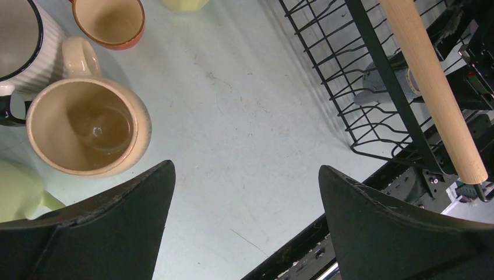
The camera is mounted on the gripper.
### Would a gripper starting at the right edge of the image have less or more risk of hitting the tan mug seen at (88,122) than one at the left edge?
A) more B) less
B

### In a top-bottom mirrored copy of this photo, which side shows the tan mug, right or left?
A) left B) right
A

